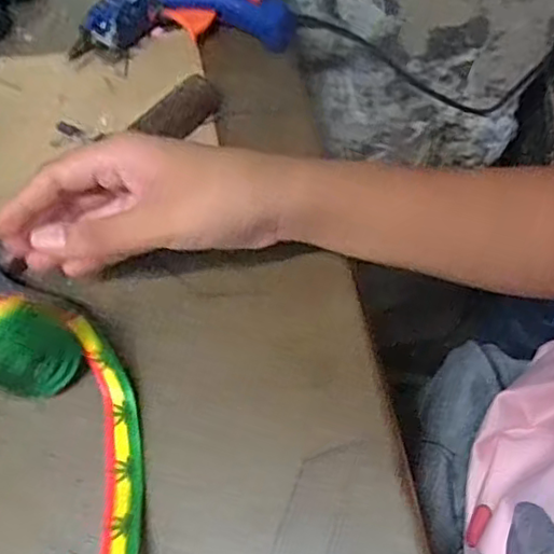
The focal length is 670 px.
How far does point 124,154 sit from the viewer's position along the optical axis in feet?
1.148

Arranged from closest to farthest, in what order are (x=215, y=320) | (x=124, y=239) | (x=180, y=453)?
(x=124, y=239) < (x=180, y=453) < (x=215, y=320)

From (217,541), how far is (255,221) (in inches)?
6.74

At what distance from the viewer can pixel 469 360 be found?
505 millimetres

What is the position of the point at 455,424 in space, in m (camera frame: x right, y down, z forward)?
(0.133, 0.110, 0.479)

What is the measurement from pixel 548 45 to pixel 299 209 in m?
0.330

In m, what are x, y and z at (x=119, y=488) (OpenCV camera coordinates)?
(-0.086, 0.117, 0.369)

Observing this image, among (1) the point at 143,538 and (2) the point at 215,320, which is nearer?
(1) the point at 143,538

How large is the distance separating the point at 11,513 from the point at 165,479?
85 millimetres

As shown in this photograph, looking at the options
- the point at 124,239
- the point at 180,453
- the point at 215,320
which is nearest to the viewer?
the point at 124,239

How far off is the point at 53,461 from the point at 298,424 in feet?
0.455

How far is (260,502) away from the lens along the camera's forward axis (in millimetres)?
360

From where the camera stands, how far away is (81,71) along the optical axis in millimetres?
505

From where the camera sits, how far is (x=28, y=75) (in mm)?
511

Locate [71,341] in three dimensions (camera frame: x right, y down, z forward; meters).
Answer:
(-0.110, 0.038, 0.387)

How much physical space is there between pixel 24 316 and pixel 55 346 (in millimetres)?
21

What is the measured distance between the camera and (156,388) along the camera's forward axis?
398mm

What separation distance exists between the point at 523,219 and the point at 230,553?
0.250 meters

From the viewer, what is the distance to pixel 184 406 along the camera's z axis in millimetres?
390

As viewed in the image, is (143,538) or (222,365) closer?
(143,538)

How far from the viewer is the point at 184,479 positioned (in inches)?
14.59

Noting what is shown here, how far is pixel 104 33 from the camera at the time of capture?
485 mm
